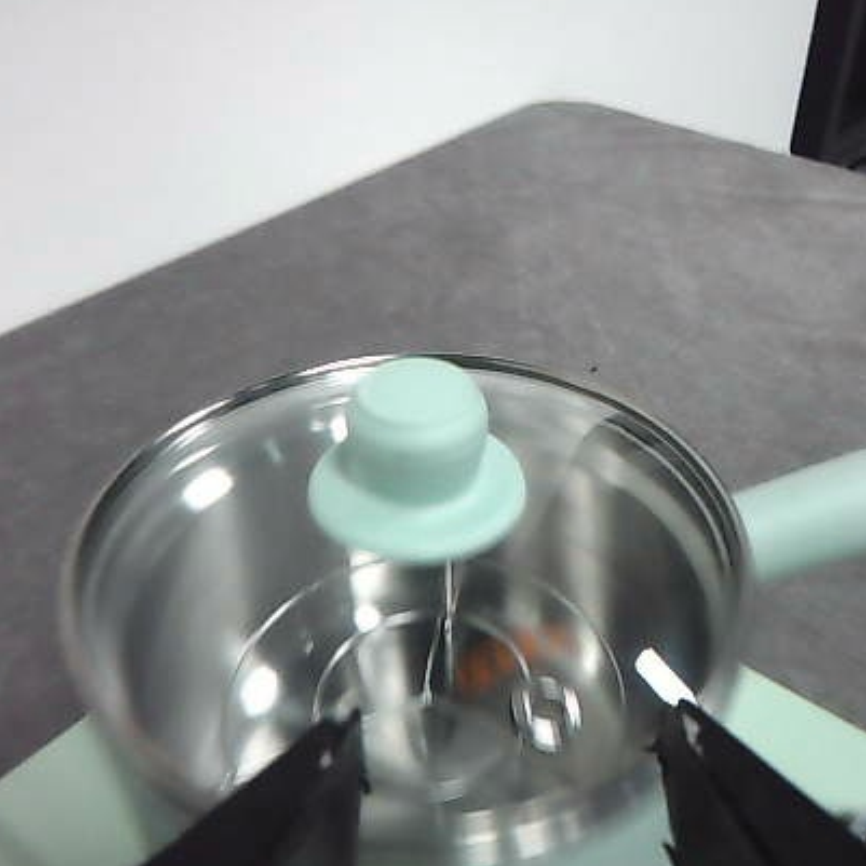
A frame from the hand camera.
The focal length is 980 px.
(1) will need to grip the lid at pixel (264, 584), how wide is it
(in cm) No need to be exact.
Solution: 10 centimetres
(2) how long the lid at pixel (264, 584) is? (in cm) No need to be exact.
Solution: 15 centimetres
(3) what depth is the lid at pixel (264, 584) at
(in cm) No need to be exact.
Solution: 28 centimetres
